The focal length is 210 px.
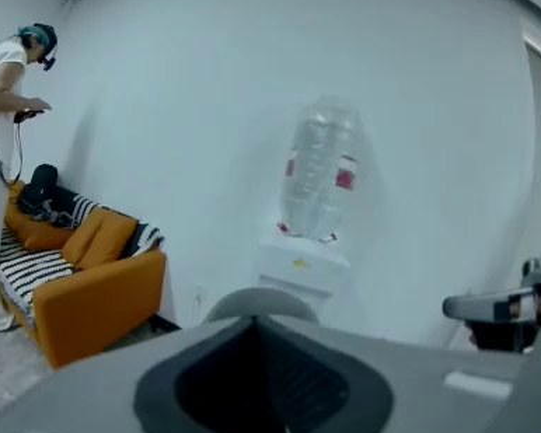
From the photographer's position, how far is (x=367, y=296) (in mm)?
900

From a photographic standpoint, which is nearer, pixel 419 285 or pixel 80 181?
pixel 419 285

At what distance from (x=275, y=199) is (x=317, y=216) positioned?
0.28 meters

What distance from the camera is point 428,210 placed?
832 millimetres

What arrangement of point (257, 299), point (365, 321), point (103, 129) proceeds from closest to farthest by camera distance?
point (257, 299)
point (365, 321)
point (103, 129)

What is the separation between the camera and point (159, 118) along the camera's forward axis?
1001 mm

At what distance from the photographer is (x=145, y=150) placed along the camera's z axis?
102.9cm

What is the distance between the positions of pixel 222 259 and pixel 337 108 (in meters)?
0.81

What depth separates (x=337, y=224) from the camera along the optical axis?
0.74m

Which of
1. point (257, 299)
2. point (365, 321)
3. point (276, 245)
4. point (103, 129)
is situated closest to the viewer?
point (257, 299)

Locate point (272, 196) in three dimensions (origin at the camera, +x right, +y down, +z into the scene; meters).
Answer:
(0.010, -0.087, 0.935)

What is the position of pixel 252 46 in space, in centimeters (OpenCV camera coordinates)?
(-6.8, -85.8, 89.6)

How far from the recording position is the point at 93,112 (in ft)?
3.54

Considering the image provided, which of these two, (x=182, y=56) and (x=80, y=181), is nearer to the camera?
(x=182, y=56)

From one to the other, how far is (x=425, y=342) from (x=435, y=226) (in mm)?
585

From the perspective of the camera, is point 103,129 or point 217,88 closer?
point 217,88

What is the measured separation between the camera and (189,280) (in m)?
1.04

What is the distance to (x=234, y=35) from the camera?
0.91 metres

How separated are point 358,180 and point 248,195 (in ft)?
1.58

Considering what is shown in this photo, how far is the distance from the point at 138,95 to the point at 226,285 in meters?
1.21

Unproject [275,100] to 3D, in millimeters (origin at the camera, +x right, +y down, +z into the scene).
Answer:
(31, -535, 903)

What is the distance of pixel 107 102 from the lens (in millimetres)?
1055

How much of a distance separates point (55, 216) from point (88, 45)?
4.705ft
